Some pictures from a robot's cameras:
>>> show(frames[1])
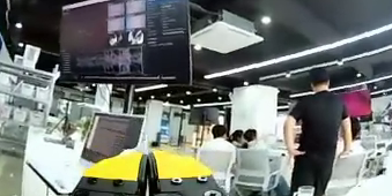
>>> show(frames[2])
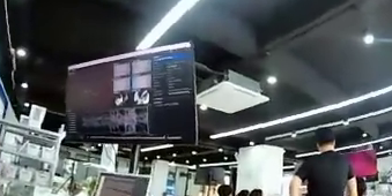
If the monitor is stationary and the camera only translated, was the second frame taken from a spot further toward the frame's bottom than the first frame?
no

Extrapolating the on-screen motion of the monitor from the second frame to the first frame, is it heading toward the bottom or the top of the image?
the top

